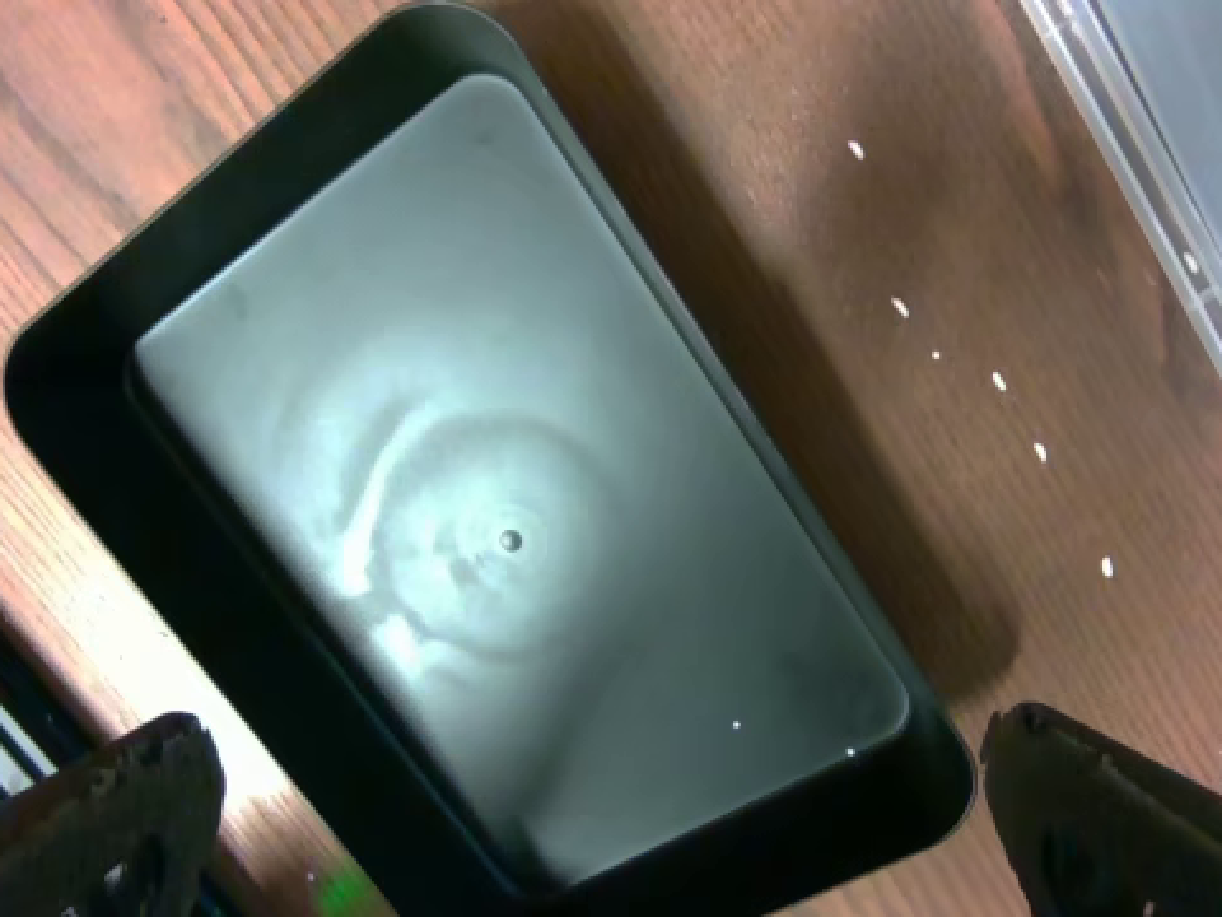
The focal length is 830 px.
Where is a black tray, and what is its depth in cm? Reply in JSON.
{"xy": [82, 383], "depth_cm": 26.6}
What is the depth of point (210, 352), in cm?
27.3
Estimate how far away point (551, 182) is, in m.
0.243
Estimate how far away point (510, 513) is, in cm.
27.2
